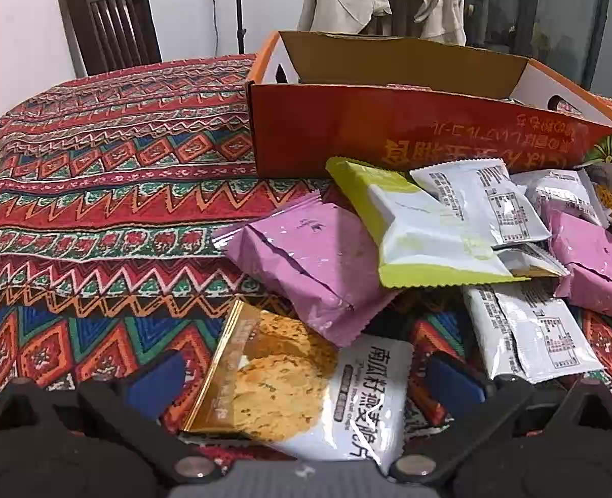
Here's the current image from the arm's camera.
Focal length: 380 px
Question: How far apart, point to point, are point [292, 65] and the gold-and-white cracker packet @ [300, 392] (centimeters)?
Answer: 39.1 cm.

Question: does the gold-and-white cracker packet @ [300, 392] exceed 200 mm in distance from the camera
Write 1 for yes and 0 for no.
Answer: 0

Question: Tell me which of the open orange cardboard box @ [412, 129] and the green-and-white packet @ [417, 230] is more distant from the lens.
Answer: The open orange cardboard box.

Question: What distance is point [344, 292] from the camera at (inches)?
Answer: 6.1 in.

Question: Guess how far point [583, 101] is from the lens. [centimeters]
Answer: 29.6 cm.

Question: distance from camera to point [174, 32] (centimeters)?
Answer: 114.4 cm.

